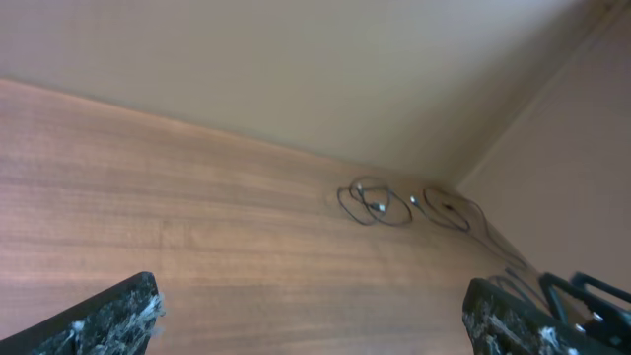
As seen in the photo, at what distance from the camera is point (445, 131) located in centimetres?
92.5

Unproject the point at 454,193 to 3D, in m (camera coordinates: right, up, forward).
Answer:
(0.459, -0.051, 1.062)

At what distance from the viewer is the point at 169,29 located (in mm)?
543

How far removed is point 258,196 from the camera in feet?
1.837

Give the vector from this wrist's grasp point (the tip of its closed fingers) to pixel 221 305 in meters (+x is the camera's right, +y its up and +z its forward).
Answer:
(-0.108, -0.112, 0.270)

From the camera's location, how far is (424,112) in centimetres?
85.5

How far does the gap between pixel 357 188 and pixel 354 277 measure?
284 millimetres

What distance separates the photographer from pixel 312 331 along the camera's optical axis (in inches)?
15.52

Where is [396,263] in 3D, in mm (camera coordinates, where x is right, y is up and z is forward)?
(150, -158, 593)

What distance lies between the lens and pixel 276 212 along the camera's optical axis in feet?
1.799

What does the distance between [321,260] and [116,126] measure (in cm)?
40.4

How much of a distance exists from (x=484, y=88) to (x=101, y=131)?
89.9 centimetres

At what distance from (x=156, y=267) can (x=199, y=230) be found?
8.3cm

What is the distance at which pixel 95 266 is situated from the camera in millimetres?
333

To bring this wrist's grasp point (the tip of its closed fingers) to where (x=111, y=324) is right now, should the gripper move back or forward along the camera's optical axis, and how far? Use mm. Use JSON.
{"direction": "back", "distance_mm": 22}

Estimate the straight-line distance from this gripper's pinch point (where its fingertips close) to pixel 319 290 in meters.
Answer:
0.379

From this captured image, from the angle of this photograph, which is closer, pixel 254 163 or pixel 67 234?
pixel 67 234

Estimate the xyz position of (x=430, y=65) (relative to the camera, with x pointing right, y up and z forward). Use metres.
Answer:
(0.274, 0.272, 0.765)

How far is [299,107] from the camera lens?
2.374ft

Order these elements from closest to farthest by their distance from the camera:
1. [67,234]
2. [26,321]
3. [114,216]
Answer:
[26,321] < [67,234] < [114,216]

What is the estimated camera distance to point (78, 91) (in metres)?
0.555

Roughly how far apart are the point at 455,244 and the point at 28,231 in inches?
30.99

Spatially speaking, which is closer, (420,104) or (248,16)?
(248,16)

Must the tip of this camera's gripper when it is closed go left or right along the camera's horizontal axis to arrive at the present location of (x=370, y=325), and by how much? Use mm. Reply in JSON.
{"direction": "right", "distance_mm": 76}

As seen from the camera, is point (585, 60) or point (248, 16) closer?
point (248, 16)

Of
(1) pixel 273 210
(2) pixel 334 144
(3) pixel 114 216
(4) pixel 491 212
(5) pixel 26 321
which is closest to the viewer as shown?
(5) pixel 26 321

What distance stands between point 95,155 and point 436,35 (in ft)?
2.322
